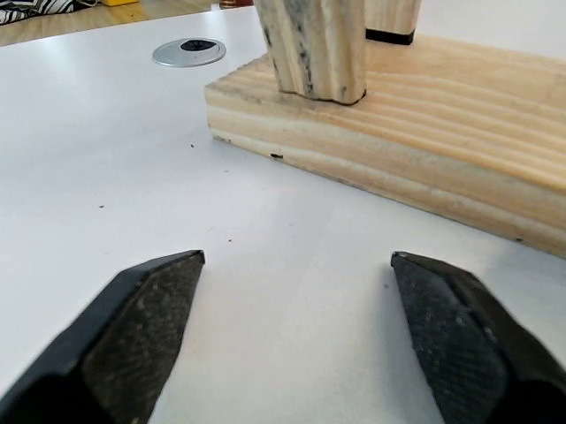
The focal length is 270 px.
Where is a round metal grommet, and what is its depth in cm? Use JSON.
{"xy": [187, 53], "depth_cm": 24.0}
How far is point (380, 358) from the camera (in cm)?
8.4
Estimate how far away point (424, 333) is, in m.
0.071
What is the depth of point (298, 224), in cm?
11.8
